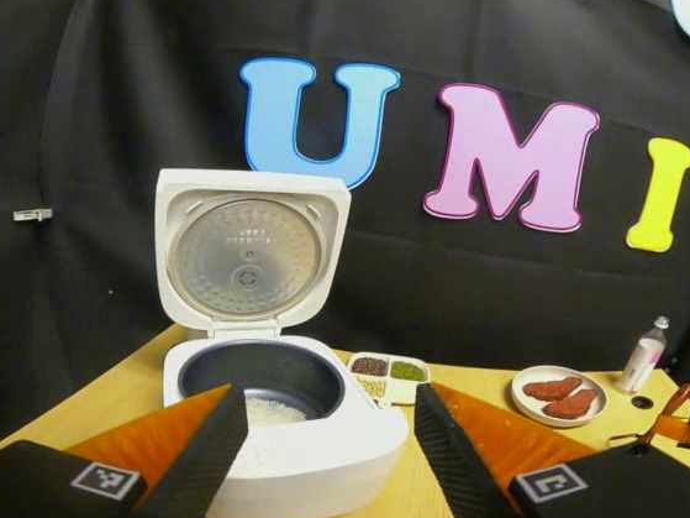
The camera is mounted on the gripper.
> Point (148,319) further away than the dark inner pot located at (264,381)?
yes
> I'm trying to figure out if point (620,425) or point (180,41) is closer to the camera. Which?
point (620,425)
> Point (59,218): less than 200 cm from camera?
yes
> Camera distance of point (67,179)?
around 78.2 cm
> the depth at point (553,256)?
around 76.4 cm
